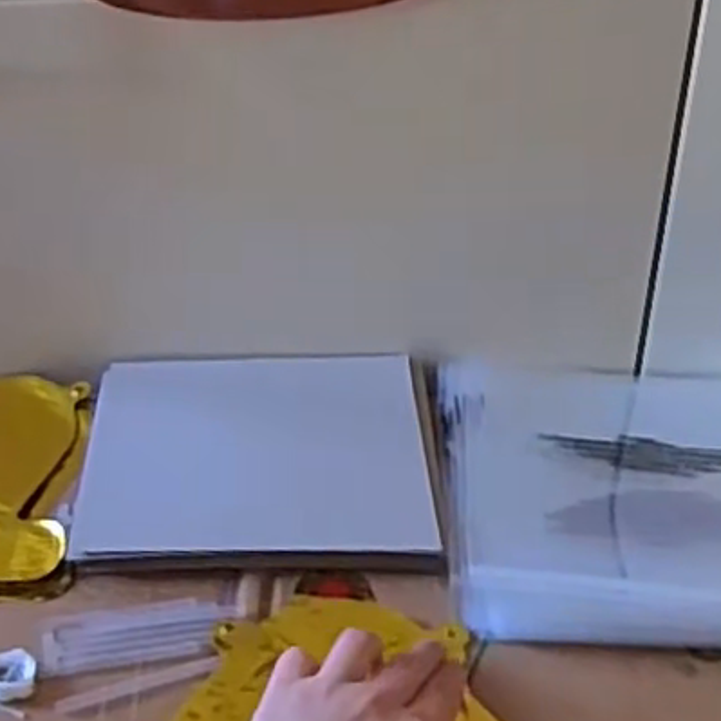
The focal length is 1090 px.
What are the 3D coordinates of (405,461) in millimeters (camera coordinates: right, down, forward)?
(26, 59, 662)

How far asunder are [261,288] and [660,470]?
260 millimetres

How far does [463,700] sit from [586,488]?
0.151m

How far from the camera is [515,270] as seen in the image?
728 mm

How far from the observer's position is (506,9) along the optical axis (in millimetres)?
675

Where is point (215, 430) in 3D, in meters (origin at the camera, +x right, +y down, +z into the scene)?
(-0.089, 0.043, 0.669)

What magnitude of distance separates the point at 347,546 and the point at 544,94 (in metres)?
0.309

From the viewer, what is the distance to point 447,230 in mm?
719

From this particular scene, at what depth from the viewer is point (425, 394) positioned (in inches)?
27.66

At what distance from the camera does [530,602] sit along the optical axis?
57.2 cm

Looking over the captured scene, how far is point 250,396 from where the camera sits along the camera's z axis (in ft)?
2.277

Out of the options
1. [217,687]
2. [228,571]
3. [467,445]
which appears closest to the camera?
[217,687]

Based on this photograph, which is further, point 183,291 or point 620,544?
point 183,291

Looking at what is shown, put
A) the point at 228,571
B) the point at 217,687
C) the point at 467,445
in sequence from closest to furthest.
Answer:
the point at 217,687, the point at 228,571, the point at 467,445

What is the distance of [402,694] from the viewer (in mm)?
492

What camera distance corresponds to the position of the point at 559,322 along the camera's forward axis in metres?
0.734

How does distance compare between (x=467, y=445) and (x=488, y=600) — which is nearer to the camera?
(x=488, y=600)

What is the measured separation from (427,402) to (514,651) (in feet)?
0.586

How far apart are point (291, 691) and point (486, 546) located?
14.6 centimetres

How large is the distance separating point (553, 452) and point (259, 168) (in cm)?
24.8

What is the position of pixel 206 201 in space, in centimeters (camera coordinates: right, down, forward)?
(-9.7, -10.0, 67.7)

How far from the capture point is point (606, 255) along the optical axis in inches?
28.43
